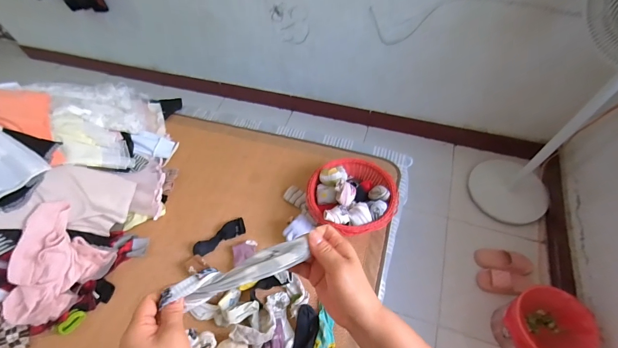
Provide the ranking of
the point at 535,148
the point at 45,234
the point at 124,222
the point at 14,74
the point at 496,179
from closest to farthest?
the point at 45,234
the point at 124,222
the point at 535,148
the point at 496,179
the point at 14,74

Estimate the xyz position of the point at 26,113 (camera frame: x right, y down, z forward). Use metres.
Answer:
(-0.911, -0.194, 0.952)

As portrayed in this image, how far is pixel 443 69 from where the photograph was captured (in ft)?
4.61

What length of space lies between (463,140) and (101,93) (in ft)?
5.75

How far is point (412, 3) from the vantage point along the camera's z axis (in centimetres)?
121.1

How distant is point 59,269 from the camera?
34.36 inches

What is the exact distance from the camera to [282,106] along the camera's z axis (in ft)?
6.35

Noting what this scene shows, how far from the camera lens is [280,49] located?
62.74 inches

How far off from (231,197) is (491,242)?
4.122 feet

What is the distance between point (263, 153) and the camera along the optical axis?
3.815 ft

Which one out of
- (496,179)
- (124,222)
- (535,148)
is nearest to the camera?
(124,222)

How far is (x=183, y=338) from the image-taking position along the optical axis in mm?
316

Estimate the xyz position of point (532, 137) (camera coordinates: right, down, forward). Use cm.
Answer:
(103.4, -17.1, 136.7)

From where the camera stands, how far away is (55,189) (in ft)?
2.92

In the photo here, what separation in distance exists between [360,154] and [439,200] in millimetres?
651

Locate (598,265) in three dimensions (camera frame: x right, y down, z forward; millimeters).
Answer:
(1145, 361, 1169)

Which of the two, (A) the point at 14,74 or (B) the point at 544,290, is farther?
(A) the point at 14,74

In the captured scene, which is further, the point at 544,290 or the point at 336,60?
the point at 336,60

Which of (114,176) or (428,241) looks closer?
(114,176)

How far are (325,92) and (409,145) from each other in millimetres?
577

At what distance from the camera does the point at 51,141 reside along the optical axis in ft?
3.08

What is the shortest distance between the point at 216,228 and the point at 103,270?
1.153ft

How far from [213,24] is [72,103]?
849mm
